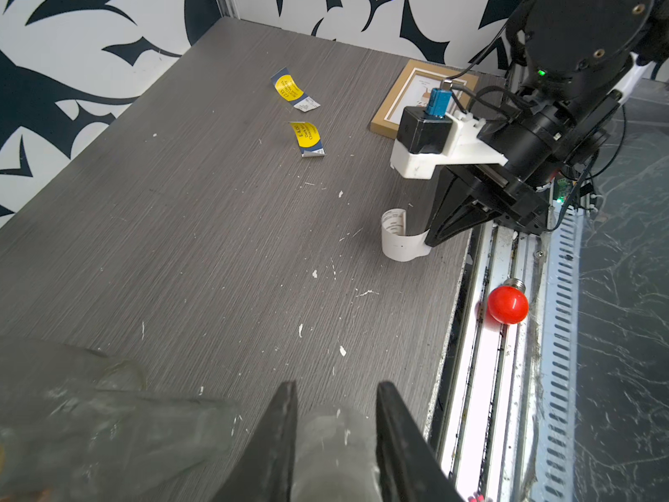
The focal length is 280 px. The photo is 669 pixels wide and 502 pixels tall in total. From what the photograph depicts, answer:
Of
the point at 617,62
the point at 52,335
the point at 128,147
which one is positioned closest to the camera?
the point at 617,62

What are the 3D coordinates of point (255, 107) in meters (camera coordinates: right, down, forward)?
(-0.161, -0.275, 0.562)

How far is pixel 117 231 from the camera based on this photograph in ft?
1.479

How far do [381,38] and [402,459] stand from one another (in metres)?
0.812

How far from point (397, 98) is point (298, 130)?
201 millimetres

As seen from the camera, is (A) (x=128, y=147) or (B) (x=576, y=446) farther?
(A) (x=128, y=147)

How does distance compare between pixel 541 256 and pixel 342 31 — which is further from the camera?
pixel 342 31

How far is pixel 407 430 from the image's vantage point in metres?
0.073

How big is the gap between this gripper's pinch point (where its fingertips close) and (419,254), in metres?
0.261

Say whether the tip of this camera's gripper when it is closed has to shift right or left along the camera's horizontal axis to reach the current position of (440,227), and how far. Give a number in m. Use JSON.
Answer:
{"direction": "right", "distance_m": 0.112}

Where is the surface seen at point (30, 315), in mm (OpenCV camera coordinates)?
(-431, 85, 398)

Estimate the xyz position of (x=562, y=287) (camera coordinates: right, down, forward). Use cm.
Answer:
(30.8, 4.6, 38.4)

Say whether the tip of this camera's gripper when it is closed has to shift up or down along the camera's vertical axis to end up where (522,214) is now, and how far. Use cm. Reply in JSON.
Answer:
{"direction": "up", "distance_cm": 7.8}

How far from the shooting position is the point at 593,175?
450 mm

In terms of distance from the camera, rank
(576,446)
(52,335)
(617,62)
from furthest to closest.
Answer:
(52,335) > (576,446) > (617,62)

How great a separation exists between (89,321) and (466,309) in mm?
519

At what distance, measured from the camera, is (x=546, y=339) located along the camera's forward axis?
0.358 meters

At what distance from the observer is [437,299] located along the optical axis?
1.261 ft

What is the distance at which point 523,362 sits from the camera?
348 millimetres

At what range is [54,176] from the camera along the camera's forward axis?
0.523 metres

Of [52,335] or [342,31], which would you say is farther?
[342,31]

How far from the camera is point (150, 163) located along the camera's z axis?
510 mm

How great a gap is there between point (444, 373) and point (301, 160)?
0.381 meters

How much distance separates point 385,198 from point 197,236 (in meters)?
0.304

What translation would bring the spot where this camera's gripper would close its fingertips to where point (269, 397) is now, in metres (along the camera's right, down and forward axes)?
(-0.078, 0.117, 0.245)

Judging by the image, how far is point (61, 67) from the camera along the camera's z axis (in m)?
0.481

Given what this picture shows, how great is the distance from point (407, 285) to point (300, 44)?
591 millimetres
